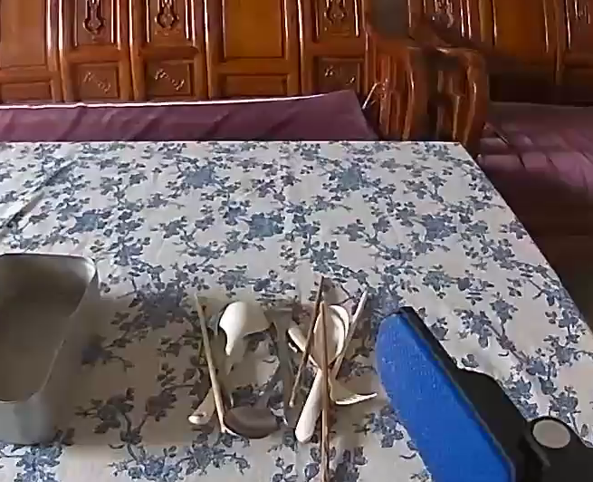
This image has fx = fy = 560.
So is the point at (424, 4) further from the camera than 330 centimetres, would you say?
No.
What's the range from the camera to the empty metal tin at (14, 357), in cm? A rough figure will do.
47 centimetres.
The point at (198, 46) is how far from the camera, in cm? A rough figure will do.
149 centimetres.
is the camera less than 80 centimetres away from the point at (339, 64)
No.
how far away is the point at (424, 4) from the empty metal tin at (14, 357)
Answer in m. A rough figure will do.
1.43 metres.
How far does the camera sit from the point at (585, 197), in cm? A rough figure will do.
107 centimetres.
